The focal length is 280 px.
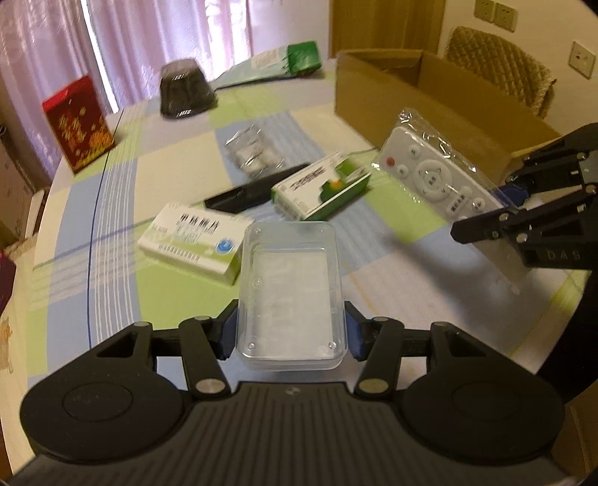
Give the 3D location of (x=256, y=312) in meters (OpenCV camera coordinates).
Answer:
(-0.020, 0.041, 0.148)

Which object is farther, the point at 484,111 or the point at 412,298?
the point at 484,111

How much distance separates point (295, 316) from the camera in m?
0.148

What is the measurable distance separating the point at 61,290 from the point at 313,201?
0.339m

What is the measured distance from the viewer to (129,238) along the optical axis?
12.29 inches

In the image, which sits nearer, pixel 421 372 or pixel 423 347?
pixel 423 347

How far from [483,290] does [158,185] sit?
44.7 cm

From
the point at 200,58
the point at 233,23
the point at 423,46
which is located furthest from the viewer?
the point at 200,58

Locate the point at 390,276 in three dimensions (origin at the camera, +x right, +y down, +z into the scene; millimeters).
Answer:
(99, 39, 272)

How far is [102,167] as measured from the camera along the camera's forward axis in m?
0.413

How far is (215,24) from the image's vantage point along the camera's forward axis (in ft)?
3.556

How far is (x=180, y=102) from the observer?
0.479m

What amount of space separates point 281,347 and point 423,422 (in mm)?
98

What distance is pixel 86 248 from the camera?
0.303 meters

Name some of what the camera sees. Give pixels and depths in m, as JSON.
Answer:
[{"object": "table", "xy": [392, 295], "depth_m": 0.258}, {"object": "cardboard box", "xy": [441, 108], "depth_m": 0.252}]

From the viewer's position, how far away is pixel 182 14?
3.203ft

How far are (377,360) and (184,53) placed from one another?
1.592 meters

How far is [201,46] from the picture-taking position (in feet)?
3.781
